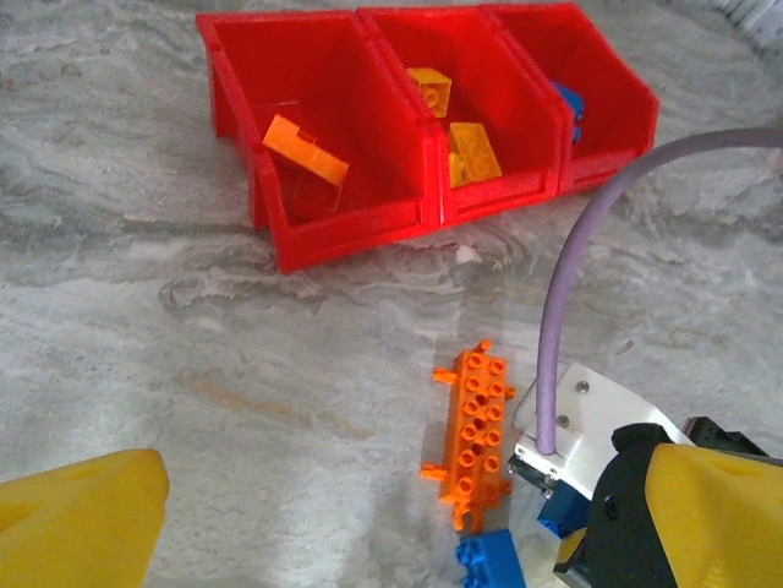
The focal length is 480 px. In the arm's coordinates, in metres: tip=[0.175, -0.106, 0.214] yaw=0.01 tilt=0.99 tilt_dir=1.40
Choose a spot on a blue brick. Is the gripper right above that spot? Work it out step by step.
Blue brick: at (492, 561)
Going straight down, the gripper lands at: (305, 532)
Offset right in the picture: about 0.098 m
Offset up in the picture: about -0.014 m
Picture right, in the arm's axes = (cos(yaw), sin(yaw)) = (cos(0.01), sin(0.01)) = (1.000, 0.010)
Picture up, in the arm's axes = (-sin(yaw), cos(yaw)) = (-0.010, 1.000)
Move = offset right * picture right + offset up * picture up = 0.098 * (1.000, 0.010) + (-0.014) * (-0.010, 1.000) = (0.098, -0.013) m
Target = tip + move = (0.175, -0.106) + (0.098, -0.013) = (0.273, -0.119) m
Distance to move = sqrt(0.098^2 + (-0.013)^2) = 0.099 m
Lined up (within 0.02 m)? 0.099 >= 0.02, so no
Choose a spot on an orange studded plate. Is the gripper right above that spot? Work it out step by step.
Orange studded plate: at (477, 435)
Going straight down, the gripper lands at: (305, 532)
Offset right in the picture: about 0.101 m
Offset up in the picture: about 0.056 m
Picture right, in the arm's axes = (cos(yaw), sin(yaw)) = (cos(0.01), sin(0.01)) = (1.000, 0.010)
Picture up, in the arm's axes = (-sin(yaw), cos(yaw)) = (-0.010, 1.000)
Move = offset right * picture right + offset up * picture up = 0.101 * (1.000, 0.010) + 0.056 * (-0.010, 1.000) = (0.100, 0.057) m
Target = tip + move = (0.175, -0.106) + (0.100, 0.057) = (0.275, -0.049) m
Distance to move = sqrt(0.100^2 + 0.057^2) = 0.115 m
Lined up (within 0.02 m)? 0.115 >= 0.02, so no
